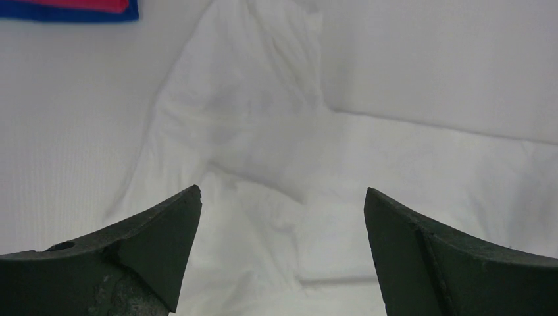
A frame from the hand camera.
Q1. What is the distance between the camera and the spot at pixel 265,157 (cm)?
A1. around 32.7cm

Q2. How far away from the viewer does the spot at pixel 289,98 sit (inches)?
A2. around 12.8in

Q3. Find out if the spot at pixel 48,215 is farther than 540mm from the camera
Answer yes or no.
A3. no

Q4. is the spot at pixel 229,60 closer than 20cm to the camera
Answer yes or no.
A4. no

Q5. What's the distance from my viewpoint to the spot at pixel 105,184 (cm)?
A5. around 29.4cm

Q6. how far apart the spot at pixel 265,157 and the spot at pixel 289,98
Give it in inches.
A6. around 2.8in

